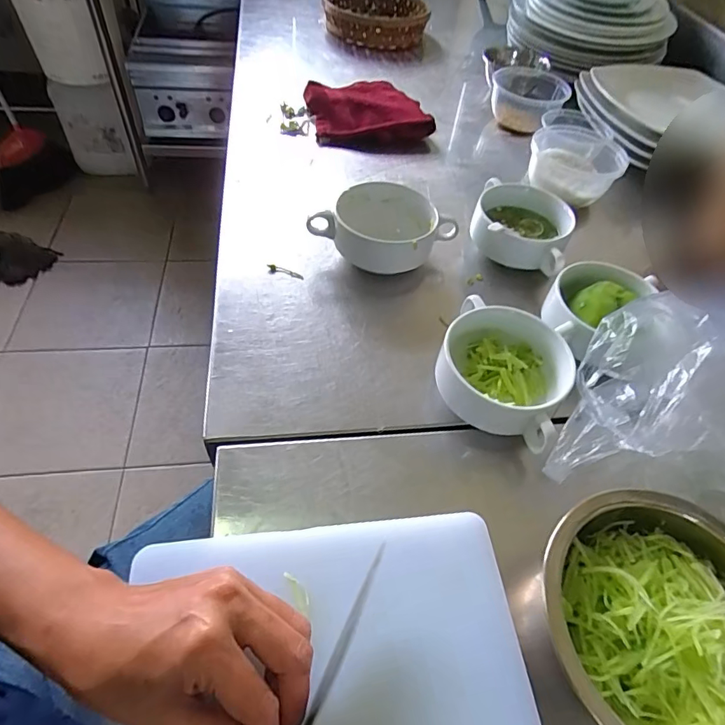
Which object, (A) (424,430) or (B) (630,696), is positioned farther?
(A) (424,430)

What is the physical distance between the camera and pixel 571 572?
0.291 m

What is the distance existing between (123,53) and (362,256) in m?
1.653

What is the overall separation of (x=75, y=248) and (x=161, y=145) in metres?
0.492

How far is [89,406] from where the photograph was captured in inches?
52.99

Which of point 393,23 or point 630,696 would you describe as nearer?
point 630,696

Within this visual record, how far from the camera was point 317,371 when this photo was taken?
0.416m

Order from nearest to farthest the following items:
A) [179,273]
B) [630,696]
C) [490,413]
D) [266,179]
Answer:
[630,696]
[490,413]
[266,179]
[179,273]

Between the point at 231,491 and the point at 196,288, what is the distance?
1.401 metres

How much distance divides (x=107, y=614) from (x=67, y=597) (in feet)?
0.094

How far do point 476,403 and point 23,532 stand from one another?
1.039 ft

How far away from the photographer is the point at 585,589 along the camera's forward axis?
28.2 cm

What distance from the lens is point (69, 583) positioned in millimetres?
262

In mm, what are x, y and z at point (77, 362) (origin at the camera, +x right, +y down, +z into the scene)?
(-836, -1, 1436)

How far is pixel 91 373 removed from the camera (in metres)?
1.418

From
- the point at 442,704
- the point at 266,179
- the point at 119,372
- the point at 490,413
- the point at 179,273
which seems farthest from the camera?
the point at 179,273

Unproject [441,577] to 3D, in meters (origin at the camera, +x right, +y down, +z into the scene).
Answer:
(0.051, 0.139, 0.309)

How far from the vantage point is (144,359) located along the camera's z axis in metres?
1.457

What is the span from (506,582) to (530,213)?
39.9 cm

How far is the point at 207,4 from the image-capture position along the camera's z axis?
188.1cm

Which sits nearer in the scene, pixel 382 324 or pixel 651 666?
pixel 651 666

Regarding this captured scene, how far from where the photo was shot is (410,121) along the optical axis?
2.199ft

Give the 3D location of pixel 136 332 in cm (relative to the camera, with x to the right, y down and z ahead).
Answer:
(-70.2, -9.2, 151.7)
